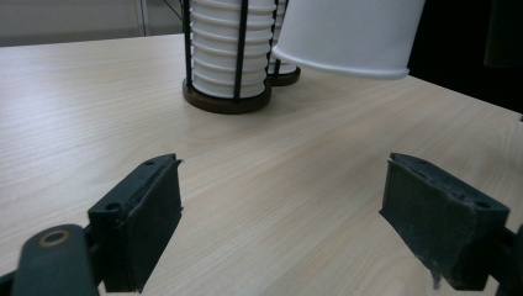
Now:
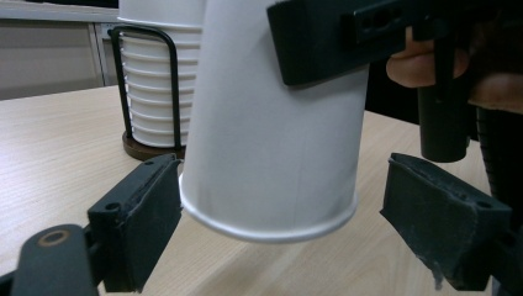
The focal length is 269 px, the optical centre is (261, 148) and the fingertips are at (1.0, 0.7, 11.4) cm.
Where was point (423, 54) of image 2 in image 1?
out of view
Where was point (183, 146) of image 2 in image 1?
[241, 98]
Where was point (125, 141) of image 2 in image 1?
[185, 88]
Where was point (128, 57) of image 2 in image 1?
[197, 2]
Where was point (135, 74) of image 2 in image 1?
[201, 21]
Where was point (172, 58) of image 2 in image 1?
[242, 6]
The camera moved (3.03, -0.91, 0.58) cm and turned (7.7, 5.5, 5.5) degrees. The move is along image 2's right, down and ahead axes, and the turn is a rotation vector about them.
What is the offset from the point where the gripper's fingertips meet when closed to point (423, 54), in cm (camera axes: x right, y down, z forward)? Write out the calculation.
In image 1: out of view, so can't triangulate
Depth by eye ≈ 12.3 cm
Right of the camera = (x − centre x) × depth ÷ focal length = (423 − 261) × 12.3 ÷ 269 = 7.4 cm
Down from the camera = (y − centre y) × depth ÷ focal length = (54 − 148) × 12.3 ÷ 269 = -4.3 cm
From the fingertips = (right, down, depth) − fingertips = (7.4, -4.3, 12.3) − (1.0, 0.7, 11.4) = (6.4, -5.0, 0.9) cm
Between the fingers? no
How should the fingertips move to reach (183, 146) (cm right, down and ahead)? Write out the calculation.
In image 1: (241, 98)
Lens distortion: small
Without the rotation = (241, 98) rotated by (-7.7, -5.5, -5.5) degrees = (212, 138)
Shift in x = 212 − 183 = 29 px
Pixels from centre = 212 − 261 = -49 px
Depth = (focal length × move right − pixels from centre × move ahead) ÷ shift = (269 × 3.03 − (-49) × 0.58) ÷ 29 = (815.07 − (-28.42)) ÷ 29 = 843.49 ÷ 29 = 29.1 cm
Right of the camera = (x − centre x) × depth ÷ focal length = (183 − 261) × 29.1 ÷ 269 = -8.4 cm
Down from the camera = (y − centre y) × depth ÷ focal length = (146 − 148) × 29.1 ÷ 269 = -0.2 cm
From the fingertips = (right, down, depth) − fingertips = (-8.4, -0.2, 29.1) − (1.0, 0.7, 11.4) = (-9.4, -0.9, 17.7) cm
Between the fingers? no
